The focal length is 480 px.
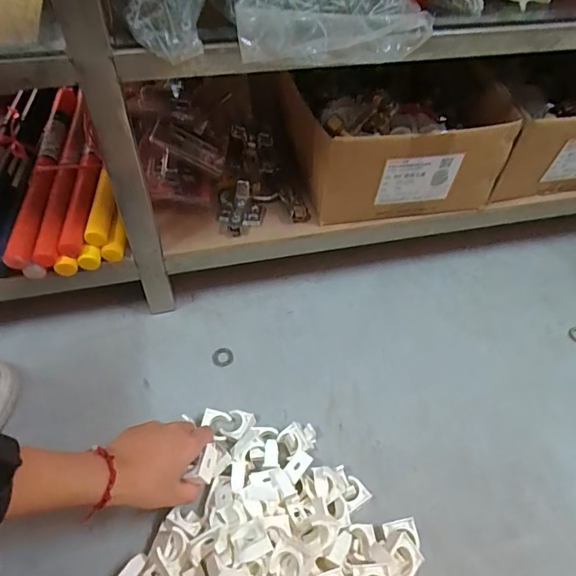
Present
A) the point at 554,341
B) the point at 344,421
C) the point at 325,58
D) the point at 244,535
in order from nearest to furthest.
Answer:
the point at 325,58, the point at 244,535, the point at 344,421, the point at 554,341

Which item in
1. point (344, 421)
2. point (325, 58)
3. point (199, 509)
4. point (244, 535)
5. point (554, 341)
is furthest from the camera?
point (554, 341)

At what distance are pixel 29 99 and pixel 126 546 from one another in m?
0.533

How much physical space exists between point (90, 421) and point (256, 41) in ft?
1.377

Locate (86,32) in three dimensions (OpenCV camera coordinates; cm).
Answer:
(-14.1, -17.9, 33.5)

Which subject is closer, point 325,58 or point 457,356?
point 325,58

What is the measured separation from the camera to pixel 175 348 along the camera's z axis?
1.929 ft

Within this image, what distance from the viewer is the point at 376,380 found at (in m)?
0.567

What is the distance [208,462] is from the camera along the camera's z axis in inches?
17.51

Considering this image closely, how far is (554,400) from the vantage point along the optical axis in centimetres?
55.2

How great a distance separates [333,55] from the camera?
37.2 cm

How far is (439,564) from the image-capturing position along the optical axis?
1.496ft

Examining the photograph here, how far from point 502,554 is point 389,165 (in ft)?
1.320

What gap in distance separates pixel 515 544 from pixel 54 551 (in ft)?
1.417

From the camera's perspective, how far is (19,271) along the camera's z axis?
0.490 metres

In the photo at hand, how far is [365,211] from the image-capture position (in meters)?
0.563

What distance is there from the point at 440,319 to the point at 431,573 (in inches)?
11.36

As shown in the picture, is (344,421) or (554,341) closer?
(344,421)

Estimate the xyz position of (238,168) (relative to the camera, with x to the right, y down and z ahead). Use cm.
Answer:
(-6.1, -14.7, 58.7)

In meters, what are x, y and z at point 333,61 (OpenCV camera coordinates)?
(0.037, -0.181, 0.381)

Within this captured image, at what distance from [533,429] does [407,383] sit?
0.143 meters

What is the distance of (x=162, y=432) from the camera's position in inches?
16.78
